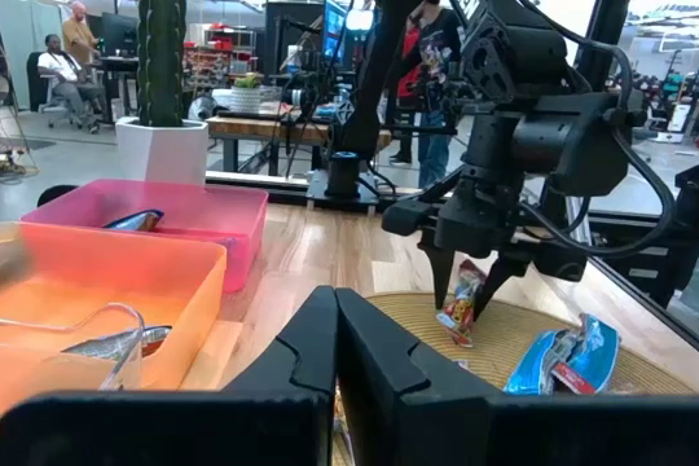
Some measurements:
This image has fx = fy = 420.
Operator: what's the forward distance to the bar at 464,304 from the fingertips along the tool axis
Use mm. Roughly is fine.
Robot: 264
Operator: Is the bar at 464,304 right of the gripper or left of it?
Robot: right
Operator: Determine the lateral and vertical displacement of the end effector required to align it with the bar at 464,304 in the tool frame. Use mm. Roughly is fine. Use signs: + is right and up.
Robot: (146, -145)
